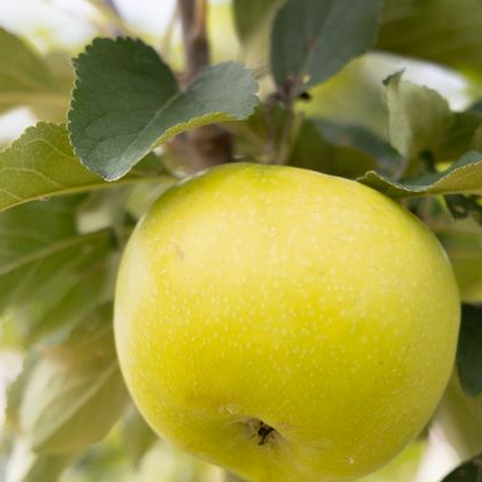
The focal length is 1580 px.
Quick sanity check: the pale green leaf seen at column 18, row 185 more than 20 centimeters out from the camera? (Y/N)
Y

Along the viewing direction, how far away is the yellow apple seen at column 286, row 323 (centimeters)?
34.3 centimeters

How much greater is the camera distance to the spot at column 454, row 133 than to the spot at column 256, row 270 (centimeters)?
6.4 centimeters

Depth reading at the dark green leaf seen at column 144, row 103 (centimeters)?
37.4 centimeters

